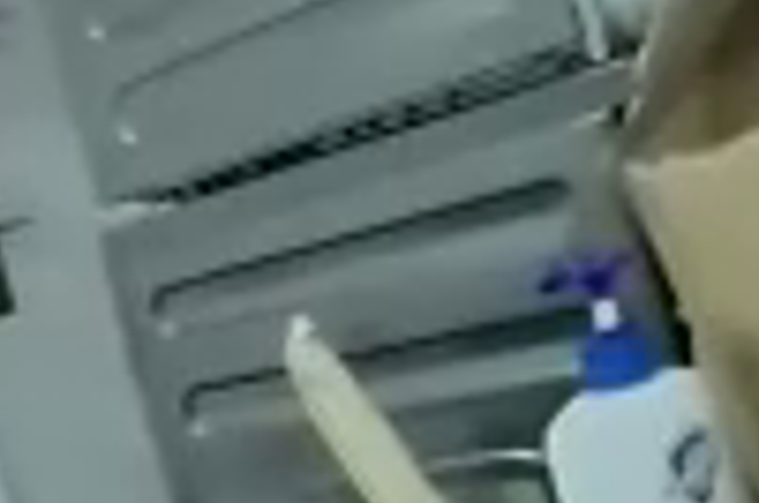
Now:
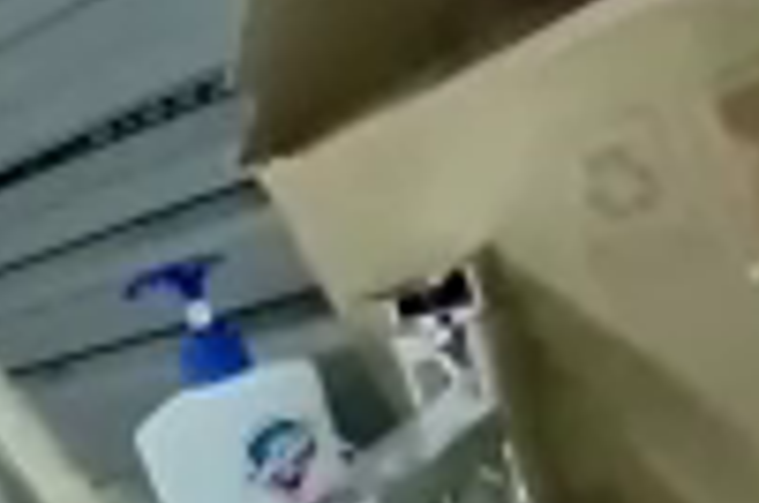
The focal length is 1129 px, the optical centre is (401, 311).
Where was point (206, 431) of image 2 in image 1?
[617, 441]
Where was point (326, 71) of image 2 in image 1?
[673, 74]
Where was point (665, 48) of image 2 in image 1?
out of view
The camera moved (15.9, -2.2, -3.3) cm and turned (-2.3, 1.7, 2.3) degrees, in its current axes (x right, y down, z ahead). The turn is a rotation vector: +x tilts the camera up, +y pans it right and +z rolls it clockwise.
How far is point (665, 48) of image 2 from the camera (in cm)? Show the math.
Same point in image 1: out of view, so can't triangulate
Depth ~ 39.8 cm
